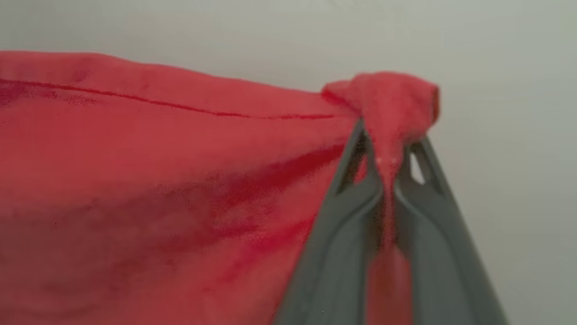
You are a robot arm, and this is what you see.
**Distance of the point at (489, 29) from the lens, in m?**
0.199

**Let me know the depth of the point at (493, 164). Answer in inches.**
9.3

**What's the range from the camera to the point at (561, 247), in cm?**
24.4

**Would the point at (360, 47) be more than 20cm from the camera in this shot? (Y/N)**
Y

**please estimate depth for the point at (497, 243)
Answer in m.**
0.264

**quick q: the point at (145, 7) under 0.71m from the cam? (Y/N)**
Y

